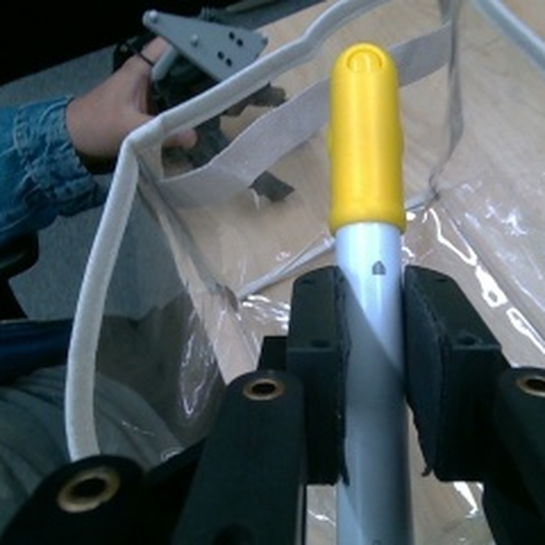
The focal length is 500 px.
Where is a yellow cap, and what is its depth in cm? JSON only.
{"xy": [364, 85], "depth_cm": 12.8}
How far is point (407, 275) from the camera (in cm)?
10.7
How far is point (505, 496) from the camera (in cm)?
7.1
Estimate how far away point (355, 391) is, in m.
0.098
